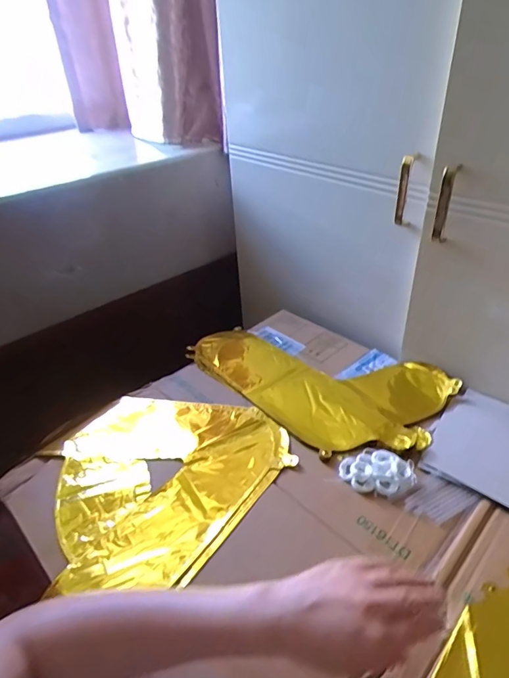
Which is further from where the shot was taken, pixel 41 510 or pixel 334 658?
pixel 41 510

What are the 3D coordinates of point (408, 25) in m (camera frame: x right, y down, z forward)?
(0.421, -0.856, 1.181)

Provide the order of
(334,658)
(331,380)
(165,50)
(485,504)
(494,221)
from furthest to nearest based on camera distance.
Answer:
(165,50)
(331,380)
(494,221)
(485,504)
(334,658)

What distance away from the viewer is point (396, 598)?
0.35 meters

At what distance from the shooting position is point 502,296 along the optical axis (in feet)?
2.00

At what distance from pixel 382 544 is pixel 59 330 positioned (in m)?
0.76

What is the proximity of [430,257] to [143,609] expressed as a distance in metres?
0.55

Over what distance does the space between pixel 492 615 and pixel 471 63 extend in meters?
0.60

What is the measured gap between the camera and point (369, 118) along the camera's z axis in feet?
4.44

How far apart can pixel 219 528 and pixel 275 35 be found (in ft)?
3.62

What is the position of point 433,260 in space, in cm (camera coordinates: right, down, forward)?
(25.7, -11.3, 62.3)

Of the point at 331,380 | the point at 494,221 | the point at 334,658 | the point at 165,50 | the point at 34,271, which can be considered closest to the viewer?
the point at 334,658

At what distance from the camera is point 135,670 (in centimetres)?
34.6

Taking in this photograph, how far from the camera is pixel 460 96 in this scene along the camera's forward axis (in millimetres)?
525

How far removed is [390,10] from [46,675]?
1492 millimetres

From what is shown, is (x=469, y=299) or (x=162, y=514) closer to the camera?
(x=162, y=514)

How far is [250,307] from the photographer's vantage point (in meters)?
1.15

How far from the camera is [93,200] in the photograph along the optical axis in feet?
2.99

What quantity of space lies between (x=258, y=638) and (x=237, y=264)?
0.86 m

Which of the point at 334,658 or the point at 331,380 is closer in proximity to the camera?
the point at 334,658

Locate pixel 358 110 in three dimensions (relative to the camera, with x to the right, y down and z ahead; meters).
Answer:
(0.316, -0.698, 1.320)

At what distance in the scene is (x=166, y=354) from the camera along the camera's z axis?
1065mm

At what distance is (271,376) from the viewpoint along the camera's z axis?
2.391 feet
